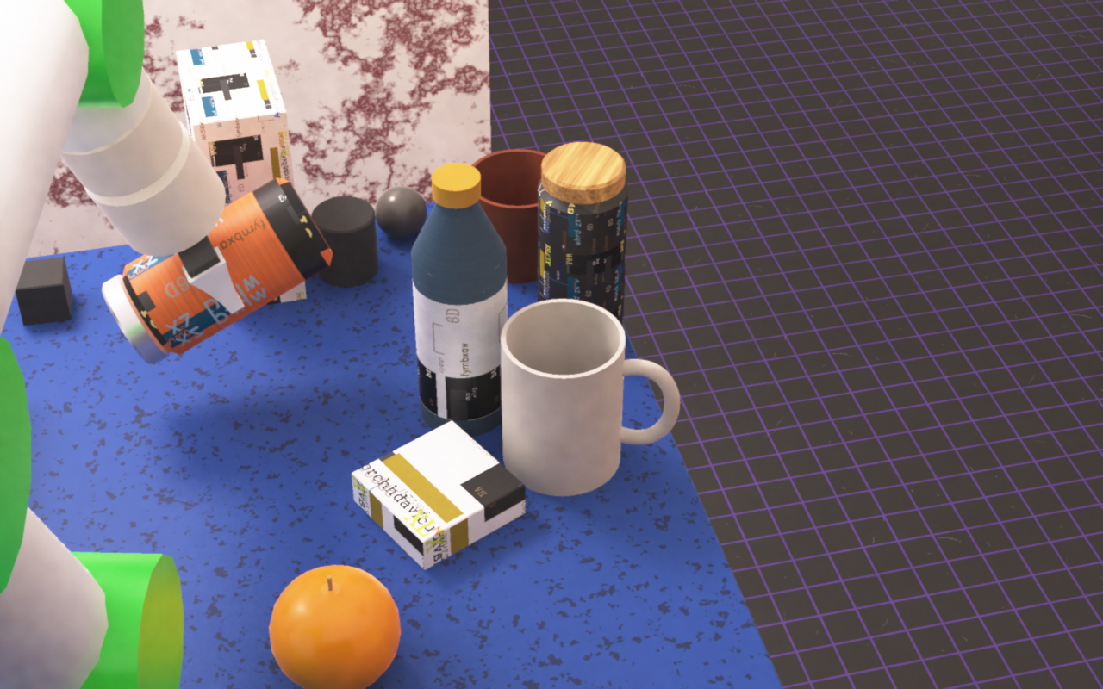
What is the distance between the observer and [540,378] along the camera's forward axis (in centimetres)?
105.9

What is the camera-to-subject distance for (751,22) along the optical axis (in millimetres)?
2824

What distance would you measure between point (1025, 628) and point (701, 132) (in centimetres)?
99.5

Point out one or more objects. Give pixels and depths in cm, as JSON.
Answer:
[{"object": "box", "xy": [439, 494], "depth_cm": 108.4}]

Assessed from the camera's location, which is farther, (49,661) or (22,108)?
(22,108)

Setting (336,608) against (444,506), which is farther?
(444,506)

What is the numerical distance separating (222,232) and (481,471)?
0.736 ft

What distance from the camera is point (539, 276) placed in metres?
1.213

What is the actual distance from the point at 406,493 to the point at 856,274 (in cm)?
133.6

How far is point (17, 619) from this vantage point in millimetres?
657

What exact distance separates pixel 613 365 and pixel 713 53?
5.766 feet

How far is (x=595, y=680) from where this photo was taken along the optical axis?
1005 millimetres

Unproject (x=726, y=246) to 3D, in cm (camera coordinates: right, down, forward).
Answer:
(23.7, -13.2, 235.8)

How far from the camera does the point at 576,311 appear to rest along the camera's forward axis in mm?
1116

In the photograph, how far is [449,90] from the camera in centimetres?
169.7

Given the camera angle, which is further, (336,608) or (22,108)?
(336,608)

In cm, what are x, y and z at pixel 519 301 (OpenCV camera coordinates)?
(-2.4, -3.2, 127.5)

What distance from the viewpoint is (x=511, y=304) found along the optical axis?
1.271 meters
